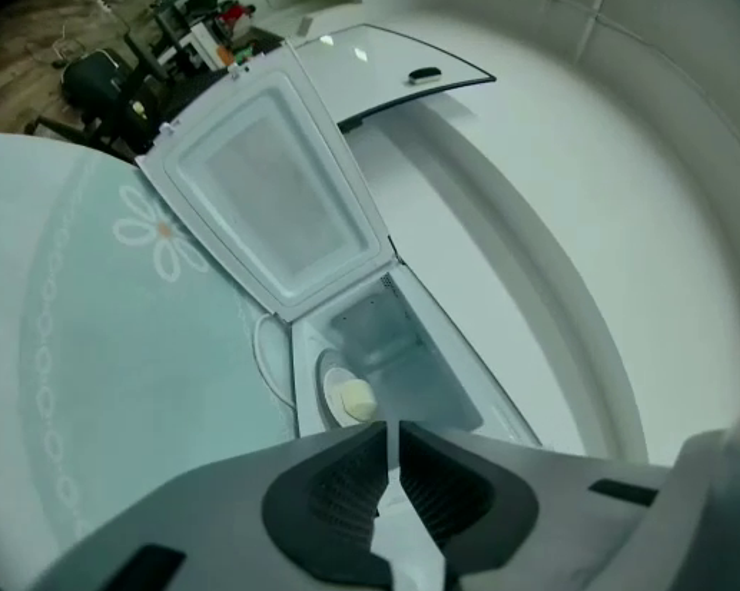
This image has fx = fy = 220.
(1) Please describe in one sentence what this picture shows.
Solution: A wide-angle view from above a gripper shows a white appliance-like container holding a round plate with a pale yellow item on it, beside a light blue-green surface decorated with a flower.
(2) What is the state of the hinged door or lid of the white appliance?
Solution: It is open.
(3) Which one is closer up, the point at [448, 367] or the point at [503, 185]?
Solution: point at [448, 367]
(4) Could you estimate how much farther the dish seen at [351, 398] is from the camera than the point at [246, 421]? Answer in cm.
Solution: 10.7
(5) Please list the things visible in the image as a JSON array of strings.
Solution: ["gripper with black fingers", "white box-like appliance with a hinged door or lid", "round pale plate", "pale yellow item", "light blue-green surface with a flower pattern", "white panel with a dark edge and a dark handle", "white cable", "dark equipment in the background", "pale wall"]
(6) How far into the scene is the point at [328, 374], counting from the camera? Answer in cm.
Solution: 32.9
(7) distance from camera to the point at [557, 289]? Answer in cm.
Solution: 60.8
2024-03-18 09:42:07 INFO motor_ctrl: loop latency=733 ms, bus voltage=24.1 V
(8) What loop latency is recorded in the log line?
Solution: The recorded loop latency is 733 ms.
